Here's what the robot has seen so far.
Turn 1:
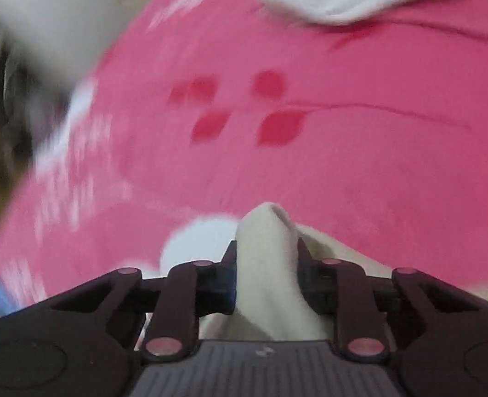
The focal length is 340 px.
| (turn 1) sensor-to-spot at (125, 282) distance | 0.084 meters |
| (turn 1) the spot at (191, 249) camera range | 0.304 meters |
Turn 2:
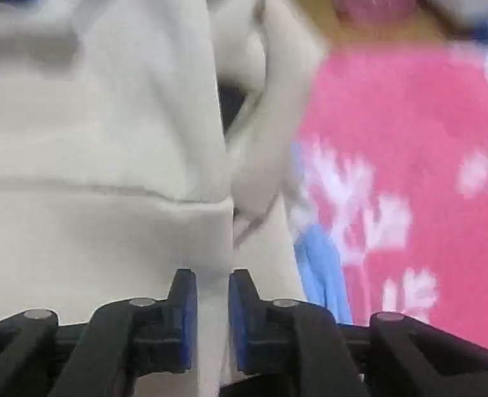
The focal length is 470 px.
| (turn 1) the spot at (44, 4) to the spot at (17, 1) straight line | 0.136 meters |
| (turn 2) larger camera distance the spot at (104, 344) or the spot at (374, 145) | The spot at (374, 145) |
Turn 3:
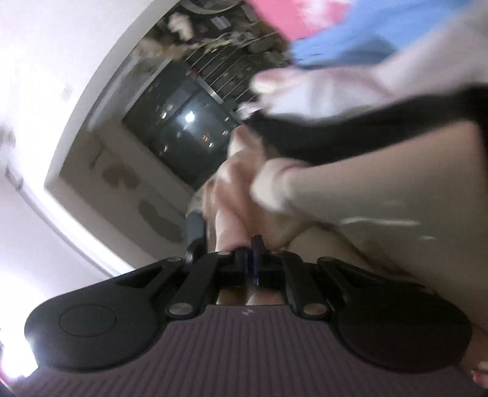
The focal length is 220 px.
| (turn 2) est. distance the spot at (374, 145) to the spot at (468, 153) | 0.071 meters |
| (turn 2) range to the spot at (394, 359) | 0.074 meters |
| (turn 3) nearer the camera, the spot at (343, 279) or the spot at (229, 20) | The spot at (343, 279) |
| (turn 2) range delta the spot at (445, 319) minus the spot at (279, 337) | 0.150 meters |
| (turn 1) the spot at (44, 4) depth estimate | 1.189 meters |
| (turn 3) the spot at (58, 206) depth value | 1.548 meters |
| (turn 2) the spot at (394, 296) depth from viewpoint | 0.250 meters |
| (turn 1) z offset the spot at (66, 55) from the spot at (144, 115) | 0.943 meters |
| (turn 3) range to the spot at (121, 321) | 0.045 meters |
